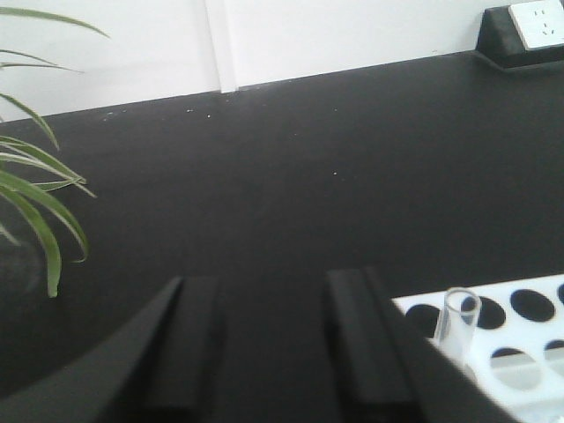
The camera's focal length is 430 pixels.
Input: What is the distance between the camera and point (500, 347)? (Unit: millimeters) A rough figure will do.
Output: 239 mm
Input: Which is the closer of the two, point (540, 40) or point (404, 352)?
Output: point (404, 352)
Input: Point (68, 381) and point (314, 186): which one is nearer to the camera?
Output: point (68, 381)
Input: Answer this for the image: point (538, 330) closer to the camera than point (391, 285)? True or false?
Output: true
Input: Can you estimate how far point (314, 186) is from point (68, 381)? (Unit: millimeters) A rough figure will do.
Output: 447 mm
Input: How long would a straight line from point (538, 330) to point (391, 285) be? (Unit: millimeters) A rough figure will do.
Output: 153 mm
